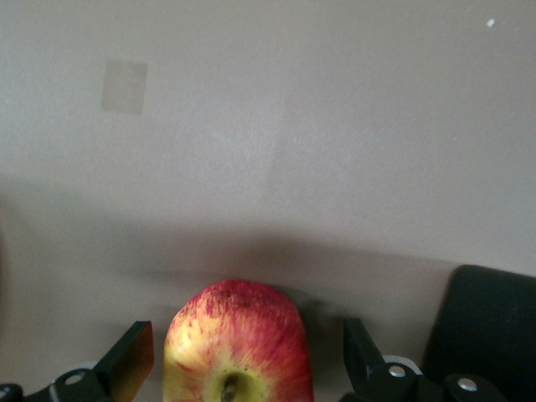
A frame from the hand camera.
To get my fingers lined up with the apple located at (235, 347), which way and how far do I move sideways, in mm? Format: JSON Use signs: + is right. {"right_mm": -4}
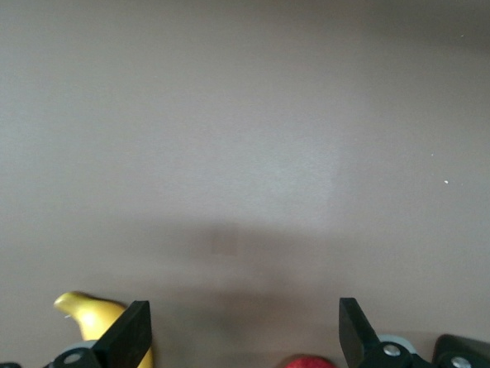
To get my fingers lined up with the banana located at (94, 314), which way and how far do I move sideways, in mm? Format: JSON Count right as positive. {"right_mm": -136}
